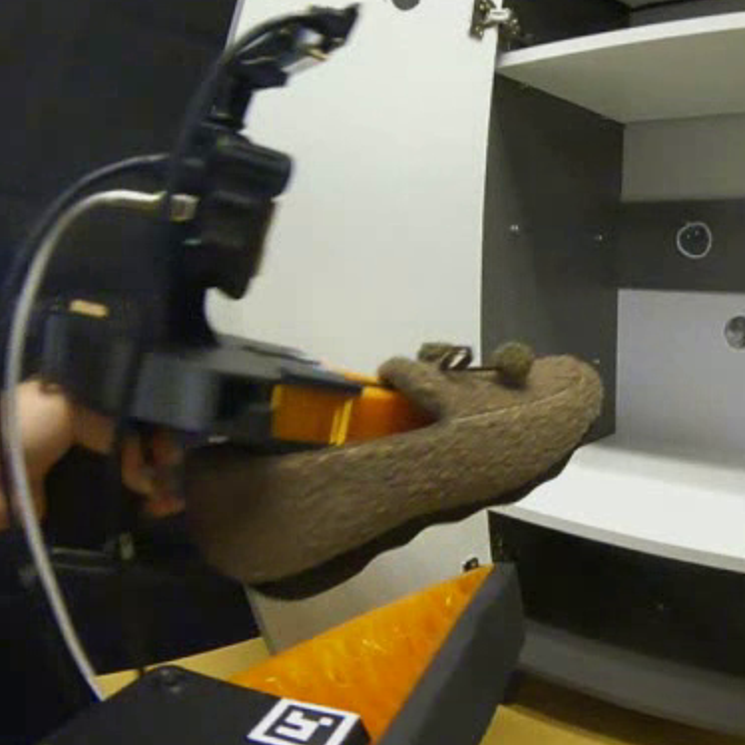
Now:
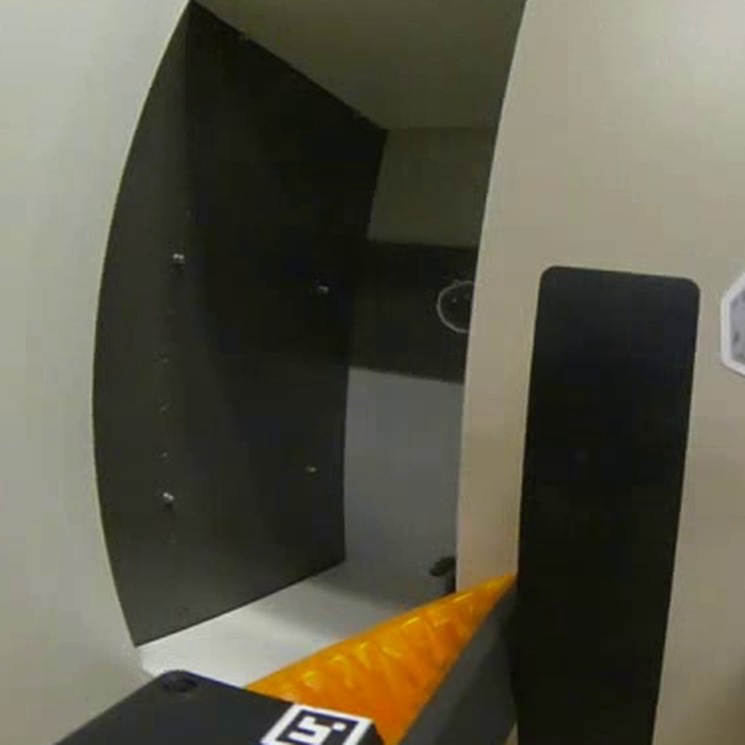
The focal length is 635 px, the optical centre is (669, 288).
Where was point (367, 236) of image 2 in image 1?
[621, 198]
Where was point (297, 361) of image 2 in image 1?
[586, 289]
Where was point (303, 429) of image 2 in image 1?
[591, 333]
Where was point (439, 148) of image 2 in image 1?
[660, 133]
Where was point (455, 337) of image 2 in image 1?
[690, 261]
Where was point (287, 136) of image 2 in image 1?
[564, 142]
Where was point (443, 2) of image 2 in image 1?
[661, 61]
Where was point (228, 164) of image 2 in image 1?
[533, 167]
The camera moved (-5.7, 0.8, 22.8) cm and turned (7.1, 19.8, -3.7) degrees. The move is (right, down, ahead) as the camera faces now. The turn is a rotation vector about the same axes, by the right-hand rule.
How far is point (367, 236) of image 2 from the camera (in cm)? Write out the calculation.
In image 1: (621, 198)
Lens distortion: too large to triangulate
Depth ≈ 52.1 cm
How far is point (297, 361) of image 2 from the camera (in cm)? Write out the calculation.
In image 1: (586, 289)
Lens distortion: too large to triangulate
Depth ≈ 42.8 cm
